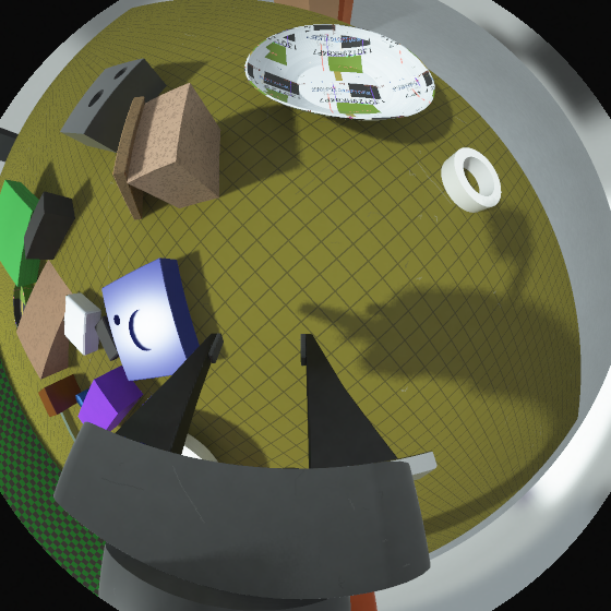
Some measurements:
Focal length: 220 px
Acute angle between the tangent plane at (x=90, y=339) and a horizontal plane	88 degrees
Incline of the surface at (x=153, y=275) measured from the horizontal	0 degrees
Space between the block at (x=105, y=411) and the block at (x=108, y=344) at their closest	0.8 centimetres
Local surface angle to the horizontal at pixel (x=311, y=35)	47 degrees
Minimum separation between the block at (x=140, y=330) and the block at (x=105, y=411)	2.0 centimetres
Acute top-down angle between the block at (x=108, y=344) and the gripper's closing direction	60 degrees
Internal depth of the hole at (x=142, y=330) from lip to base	0.3 centimetres
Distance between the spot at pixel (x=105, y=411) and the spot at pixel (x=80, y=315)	8.5 centimetres
